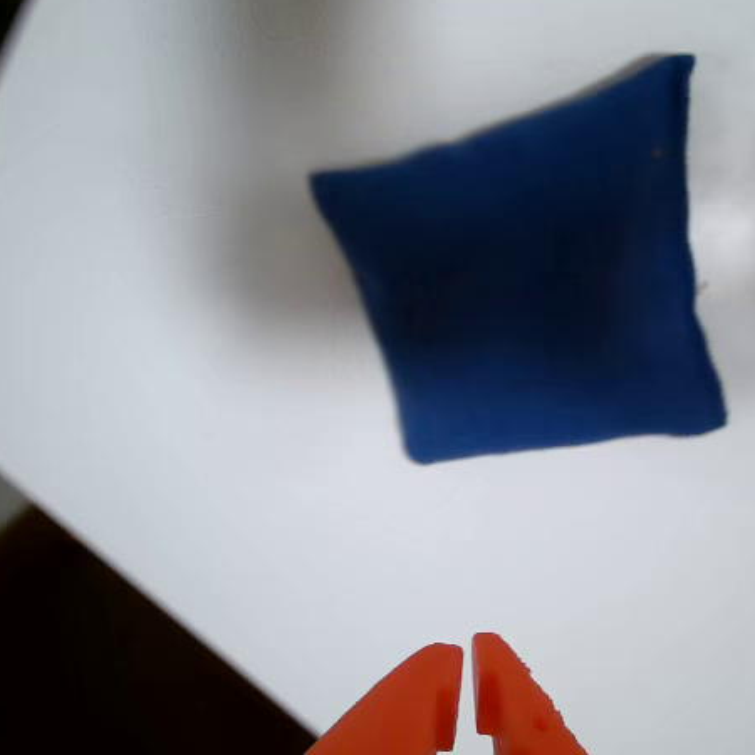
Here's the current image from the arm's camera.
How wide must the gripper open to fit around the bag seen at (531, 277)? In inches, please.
About 4.4 inches.
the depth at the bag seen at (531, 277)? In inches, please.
Somewhere near 8.0 inches.
